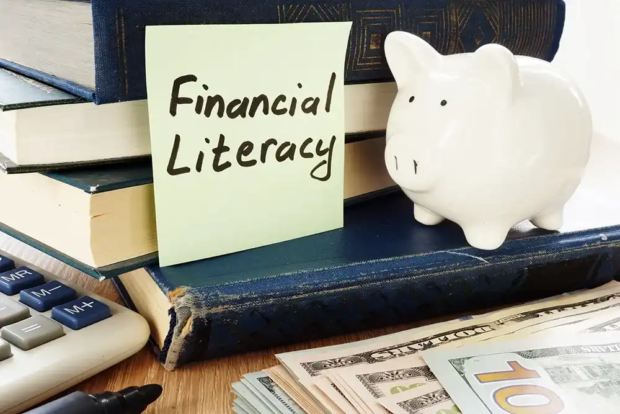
The maximum extent of the blue calculator key at 80,313 is roughly 2 centimeters.
Measured across, the yellow sticky note at 244,133 comes to 7 centimeters.
To fit around the white ceramic piggy bank at 483,137, the fingers should spread 7 centimeters.
The actual distance between the yellow sticky note at 244,133 and the white ceramic piggy bank at 483,137 is close to 8 centimeters.
By my estimate, the white ceramic piggy bank at 483,137 is 31 centimeters from the camera.
